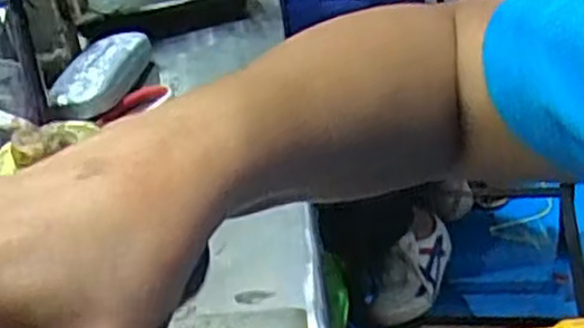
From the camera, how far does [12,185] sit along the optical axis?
7.77 inches

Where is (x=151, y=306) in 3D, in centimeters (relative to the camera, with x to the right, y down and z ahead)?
(-3.4, 3.4, 19.5)

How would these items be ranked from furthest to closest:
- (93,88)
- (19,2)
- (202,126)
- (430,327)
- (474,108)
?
(430,327) > (93,88) > (19,2) > (474,108) > (202,126)

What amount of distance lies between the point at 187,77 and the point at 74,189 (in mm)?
621

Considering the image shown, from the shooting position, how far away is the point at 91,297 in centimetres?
18.5

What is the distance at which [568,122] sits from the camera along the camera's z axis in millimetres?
284

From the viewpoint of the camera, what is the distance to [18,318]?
0.587 ft

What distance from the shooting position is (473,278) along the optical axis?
65.74 inches

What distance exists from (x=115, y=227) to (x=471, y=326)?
118.8 centimetres

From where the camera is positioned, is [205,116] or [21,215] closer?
[21,215]

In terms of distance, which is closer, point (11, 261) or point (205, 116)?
point (11, 261)

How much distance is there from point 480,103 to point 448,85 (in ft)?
0.055

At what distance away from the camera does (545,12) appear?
0.300m

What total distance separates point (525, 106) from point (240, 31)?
61.4 cm

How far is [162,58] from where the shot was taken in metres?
0.846

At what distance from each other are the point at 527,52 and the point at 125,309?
0.617 ft

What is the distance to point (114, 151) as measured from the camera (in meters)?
0.211

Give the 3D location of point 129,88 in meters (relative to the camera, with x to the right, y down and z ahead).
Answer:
(-0.158, -0.073, 0.787)

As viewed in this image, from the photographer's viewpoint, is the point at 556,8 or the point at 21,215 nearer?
the point at 21,215

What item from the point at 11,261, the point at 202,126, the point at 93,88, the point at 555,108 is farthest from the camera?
the point at 93,88

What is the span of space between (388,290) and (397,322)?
0.188 feet

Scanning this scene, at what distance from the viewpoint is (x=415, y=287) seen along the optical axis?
1.362 meters

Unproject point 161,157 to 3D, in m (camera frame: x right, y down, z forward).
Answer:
(-0.034, -0.002, 0.211)
